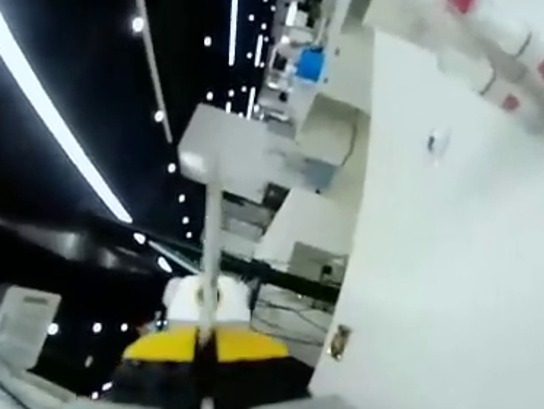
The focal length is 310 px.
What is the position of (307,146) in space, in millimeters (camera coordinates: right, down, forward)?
(456, -718, 3817)

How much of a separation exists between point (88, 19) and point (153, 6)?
107.4 cm

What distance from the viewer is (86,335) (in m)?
3.865

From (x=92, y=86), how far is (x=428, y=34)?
10.462 feet

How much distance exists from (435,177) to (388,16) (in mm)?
254

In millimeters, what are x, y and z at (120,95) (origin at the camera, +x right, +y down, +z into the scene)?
(-1699, -1260, 3031)

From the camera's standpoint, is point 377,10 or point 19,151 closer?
point 377,10

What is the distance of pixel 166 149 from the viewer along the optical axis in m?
4.604

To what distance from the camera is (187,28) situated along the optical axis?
3730mm

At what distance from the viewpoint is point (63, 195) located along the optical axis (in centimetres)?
270.8

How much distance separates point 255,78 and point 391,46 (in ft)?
17.044

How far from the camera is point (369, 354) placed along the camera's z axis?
385 millimetres

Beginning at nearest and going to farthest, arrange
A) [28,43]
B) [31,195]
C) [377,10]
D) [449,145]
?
1. [377,10]
2. [449,145]
3. [28,43]
4. [31,195]

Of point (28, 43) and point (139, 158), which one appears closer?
point (28, 43)

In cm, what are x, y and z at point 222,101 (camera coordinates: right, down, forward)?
(-89.2, -194.4, 549.3)

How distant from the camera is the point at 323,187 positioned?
455.0 centimetres

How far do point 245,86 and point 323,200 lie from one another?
158.42 inches

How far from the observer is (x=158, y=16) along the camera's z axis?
3.013 m

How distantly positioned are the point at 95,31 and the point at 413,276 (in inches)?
122.29

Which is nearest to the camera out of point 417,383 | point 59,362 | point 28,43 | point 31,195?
point 417,383

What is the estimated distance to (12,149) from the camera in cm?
184.7

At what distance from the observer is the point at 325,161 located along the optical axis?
3868 mm

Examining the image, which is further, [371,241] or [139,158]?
[139,158]
